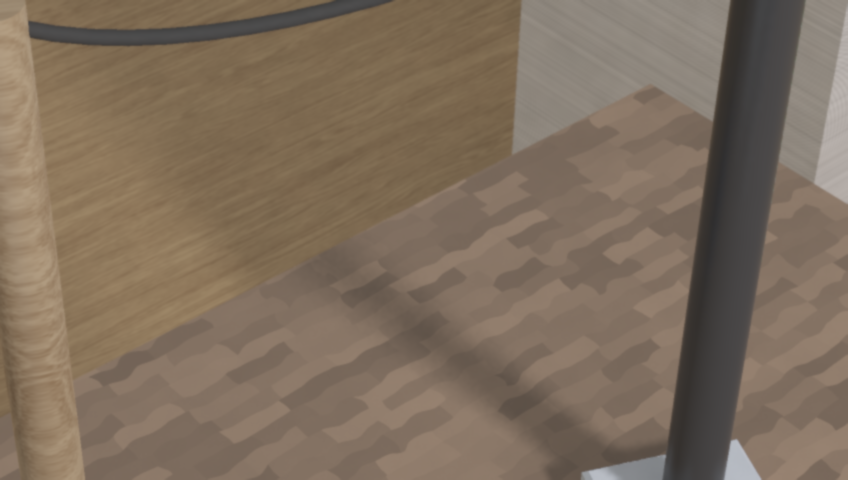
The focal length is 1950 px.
Operator: Give me the range from the camera to pixel (668, 383).
Robot: Somewhere near 82.5 cm.
Operator: Camera distance of pixel (74, 4)?
Robot: I'd say 277.2 cm.
Operator: delta depth pixel (3, 395) vs pixel (699, 299)?
Robot: Roughly 147.1 cm.
Operator: Check: pixel (702, 361) nearer than 30 cm to camera? Reply YES or NO.
Robot: NO.
Operator: i need the depth for pixel (742, 210)
Robot: 64.6 cm.
Operator: Tell me the distance from the viewpoint to pixel (715, 257).
Robot: I'd say 66.1 cm.
